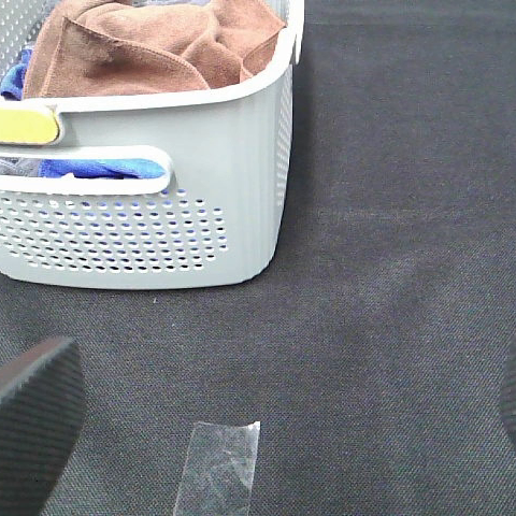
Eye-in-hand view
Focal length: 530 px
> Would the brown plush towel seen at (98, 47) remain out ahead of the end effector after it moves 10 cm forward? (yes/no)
Yes
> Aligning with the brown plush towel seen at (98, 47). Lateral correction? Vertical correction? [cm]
15.2 cm left, then 6.0 cm up
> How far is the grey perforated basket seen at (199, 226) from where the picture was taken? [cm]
~36.1 cm
